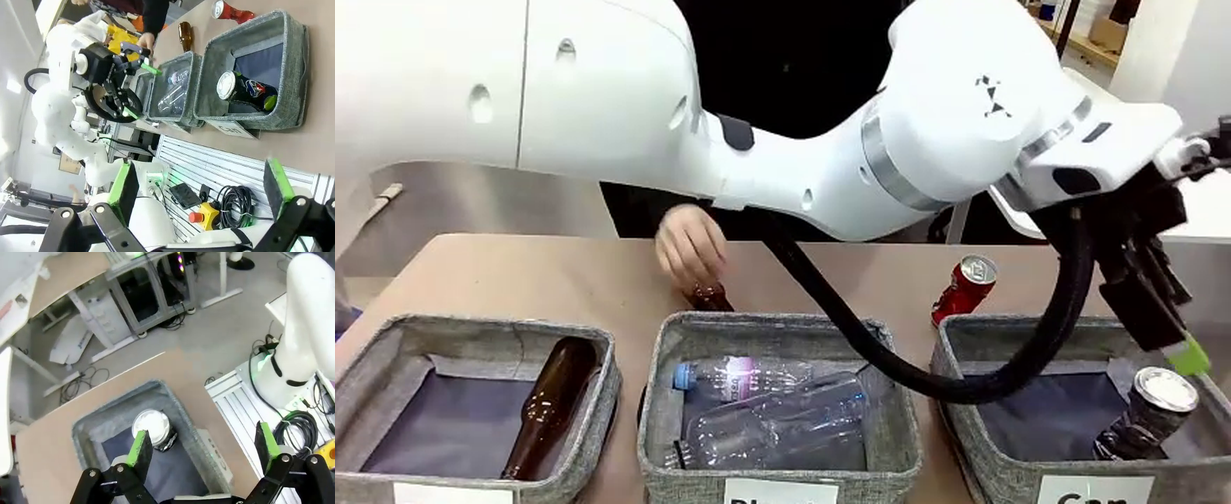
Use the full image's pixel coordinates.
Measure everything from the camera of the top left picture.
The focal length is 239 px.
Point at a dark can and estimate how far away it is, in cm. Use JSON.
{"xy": [246, 92], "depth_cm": 43.5}
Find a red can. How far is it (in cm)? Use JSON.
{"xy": [232, 11], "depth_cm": 57.7}
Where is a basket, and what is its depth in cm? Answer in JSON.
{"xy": [292, 68], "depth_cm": 40.4}
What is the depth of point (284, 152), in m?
0.45
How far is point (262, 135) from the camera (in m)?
0.51
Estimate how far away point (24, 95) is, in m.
4.52
